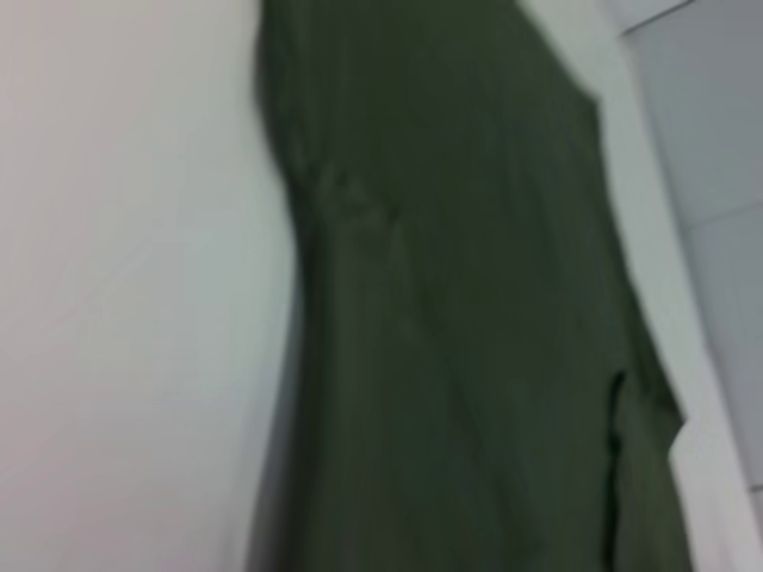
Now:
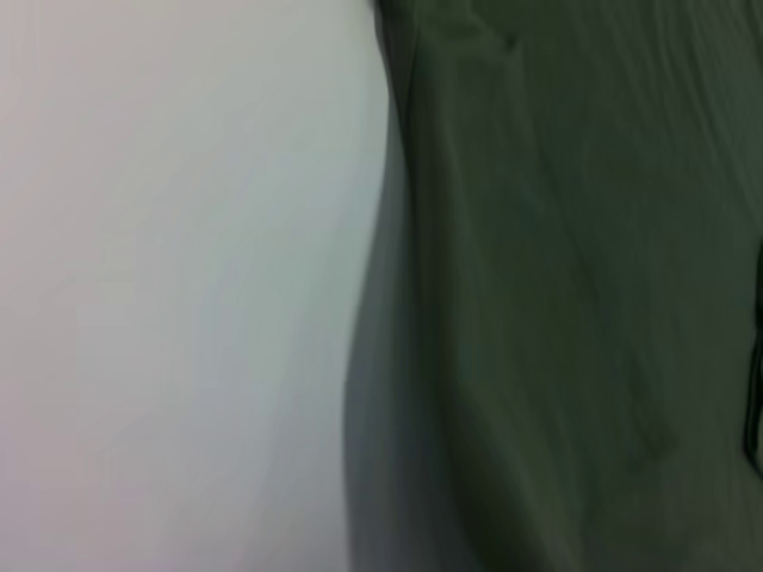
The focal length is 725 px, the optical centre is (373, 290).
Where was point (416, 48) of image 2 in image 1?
[317, 221]
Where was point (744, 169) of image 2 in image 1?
[593, 317]
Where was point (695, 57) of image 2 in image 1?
[547, 224]
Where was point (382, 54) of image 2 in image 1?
[289, 226]
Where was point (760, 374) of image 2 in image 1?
[615, 497]
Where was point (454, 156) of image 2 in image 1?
[348, 307]
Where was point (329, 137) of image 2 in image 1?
[246, 293]
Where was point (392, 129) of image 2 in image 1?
[298, 285]
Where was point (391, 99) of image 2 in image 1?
[297, 261]
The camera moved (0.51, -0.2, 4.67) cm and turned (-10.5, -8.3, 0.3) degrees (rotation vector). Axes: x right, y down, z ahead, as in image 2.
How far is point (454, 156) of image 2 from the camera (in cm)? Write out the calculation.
Match in image 1: (348, 307)
Lens distortion: small
Corrected for the turn = (348, 307) rotated by (10.5, 8.3, -0.3) degrees = (454, 172)
Shift in y = 172 - 156 = 16 px
Pixels from centre = 172 - 290 = -118 px
Depth = (focal length * move down - pixels from centre * move ahead) / shift = (725 * (-0.2) - (-118) * 4.67) / 16 = (-145 - (-551.06)) / 16 = 406.06 / 16 = 25.4 cm
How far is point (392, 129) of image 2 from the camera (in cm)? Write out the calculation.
Match in image 1: (298, 285)
Lens distortion: small
Corrected for the turn = (298, 285) rotated by (10.5, 8.3, -0.3) degrees = (403, 151)
Shift in y = 151 - 129 = 22 px
Pixels from centre = 151 - 290 = -139 px
Depth = (focal length * move down - pixels from centre * move ahead) / shift = (725 * (-0.2) - (-139) * 4.67) / 22 = (-145 - (-649.13)) / 22 = 504.13 / 22 = 22.9 cm
